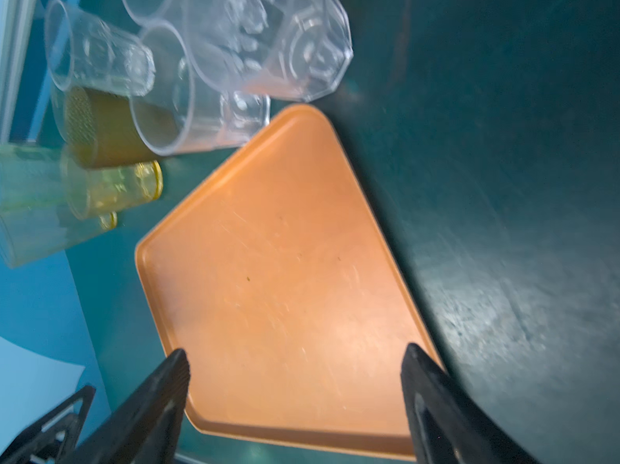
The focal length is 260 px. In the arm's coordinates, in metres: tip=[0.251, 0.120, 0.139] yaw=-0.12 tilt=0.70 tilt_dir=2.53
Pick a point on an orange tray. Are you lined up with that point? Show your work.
Orange tray: pixel (277, 292)
Going straight down, the gripper lands at: (388, 260)
Error right in the picture: about -0.105 m
Error up in the picture: about -0.053 m
Picture right, in the arm's axes = (cos(yaw), sin(yaw)) = (cos(-0.12), sin(-0.12)) = (0.993, -0.120)
Picture up, in the arm's axes = (-sin(yaw), cos(yaw)) = (0.120, 0.993)
Move = error right * picture right + error up * picture up = -0.105 * (0.993, -0.120) + (-0.053) * (0.120, 0.993) = (-0.111, -0.040) m
Goal = tip + move = (0.251, 0.120) + (-0.111, -0.040) = (0.140, 0.080) m
Length of the move = sqrt((-0.111)^2 + (-0.040)^2) = 0.118 m
Lined up (within 0.02 m)? 0.118 >= 0.02, so no
